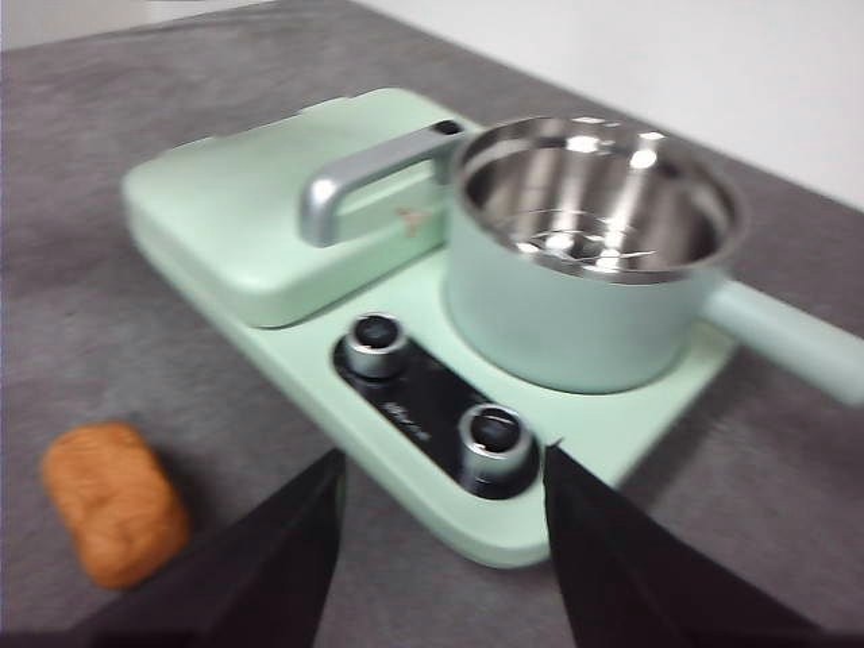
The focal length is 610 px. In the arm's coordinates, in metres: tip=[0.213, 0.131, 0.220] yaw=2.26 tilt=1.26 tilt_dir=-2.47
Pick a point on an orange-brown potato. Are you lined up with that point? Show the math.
Orange-brown potato: pixel (118, 505)
Going straight down, the gripper lands: below the picture
Offset right in the picture: about -0.140 m
Offset up in the picture: about 0.086 m
Picture right, in the arm's axes = (cos(yaw), sin(yaw)) = (cos(2.26), sin(2.26)) = (-0.636, 0.772)
Picture up, in the arm's axes = (-sin(yaw), cos(yaw)) = (-0.772, -0.636)
Move = offset right * picture right + offset up * picture up = -0.140 * (-0.636, 0.772) + 0.086 * (-0.772, -0.636) = (0.023, -0.163) m
Goal = tip + move = (0.213, 0.131) + (0.023, -0.163) = (0.236, -0.032) m
Length of the move = sqrt(0.023^2 + (-0.163)^2) = 0.165 m
Lined up (within 0.02 m)? 0.165 >= 0.02, so no
